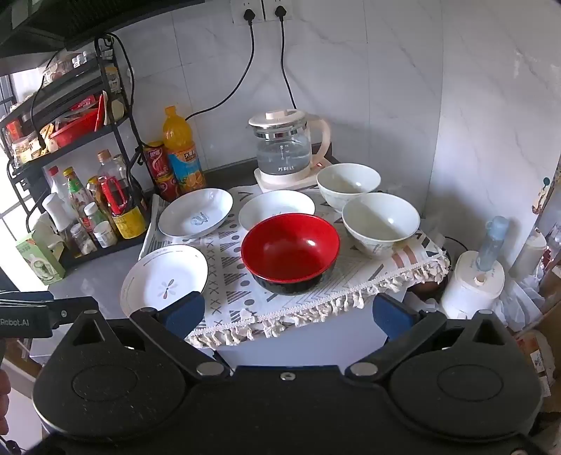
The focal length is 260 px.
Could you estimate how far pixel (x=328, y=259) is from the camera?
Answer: Maybe 44.5cm.
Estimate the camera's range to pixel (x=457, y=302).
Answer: Estimated at 73.7cm.
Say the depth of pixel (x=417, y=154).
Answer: Maybe 101.8cm.
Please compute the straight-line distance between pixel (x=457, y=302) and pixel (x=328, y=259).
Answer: ~62.1cm
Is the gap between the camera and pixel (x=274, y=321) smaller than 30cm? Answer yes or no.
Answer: no
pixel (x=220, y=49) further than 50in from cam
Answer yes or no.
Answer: no
